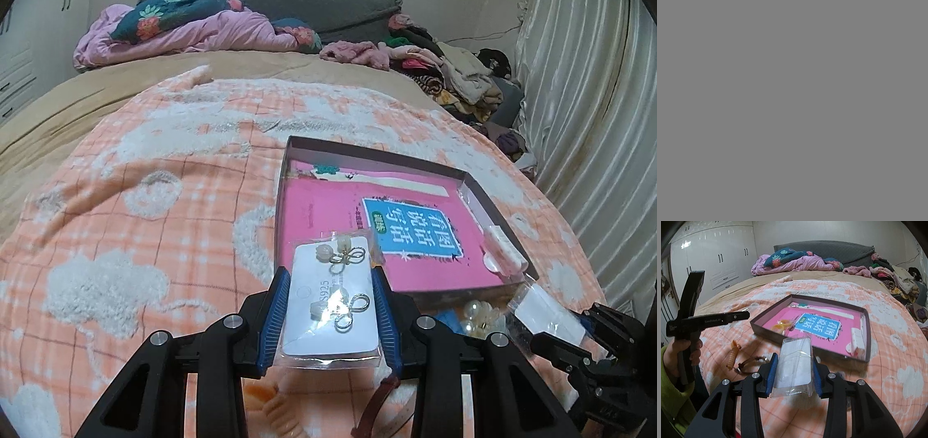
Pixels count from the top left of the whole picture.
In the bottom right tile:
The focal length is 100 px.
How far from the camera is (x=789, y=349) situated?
0.12 meters

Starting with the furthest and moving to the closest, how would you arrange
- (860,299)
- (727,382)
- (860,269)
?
(860,269)
(860,299)
(727,382)

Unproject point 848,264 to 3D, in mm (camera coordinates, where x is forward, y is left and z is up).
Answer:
(1393, -1001, 1214)

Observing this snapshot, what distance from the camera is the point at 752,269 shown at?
1443mm

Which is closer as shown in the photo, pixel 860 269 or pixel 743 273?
pixel 860 269

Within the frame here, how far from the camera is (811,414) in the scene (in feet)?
0.41

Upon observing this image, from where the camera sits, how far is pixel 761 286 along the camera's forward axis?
2.561ft

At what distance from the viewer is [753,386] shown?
6.1cm

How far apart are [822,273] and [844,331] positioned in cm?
107.9

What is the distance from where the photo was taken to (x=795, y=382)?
0.08m

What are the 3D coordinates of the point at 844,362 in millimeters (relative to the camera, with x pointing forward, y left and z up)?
(169, -95, -60)

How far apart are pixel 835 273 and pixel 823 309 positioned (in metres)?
1.09

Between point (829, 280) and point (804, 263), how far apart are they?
2.678 ft

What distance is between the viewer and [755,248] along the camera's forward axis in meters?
2.06

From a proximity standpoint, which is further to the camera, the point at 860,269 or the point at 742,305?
the point at 860,269

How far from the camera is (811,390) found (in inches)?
3.18

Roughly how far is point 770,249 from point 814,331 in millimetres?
2799
